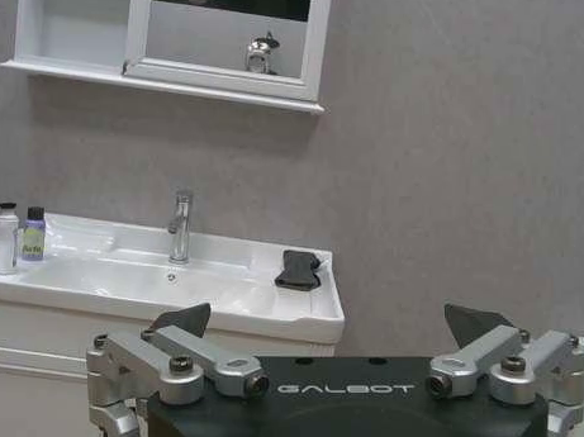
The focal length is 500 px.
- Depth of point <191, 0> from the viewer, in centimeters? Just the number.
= 120.3
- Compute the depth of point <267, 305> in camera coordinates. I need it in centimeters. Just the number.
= 111.1
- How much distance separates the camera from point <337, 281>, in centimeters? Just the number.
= 136.7
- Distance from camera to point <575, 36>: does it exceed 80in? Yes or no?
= No
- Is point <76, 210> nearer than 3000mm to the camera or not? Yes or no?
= Yes
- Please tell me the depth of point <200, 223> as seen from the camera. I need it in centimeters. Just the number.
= 135.7
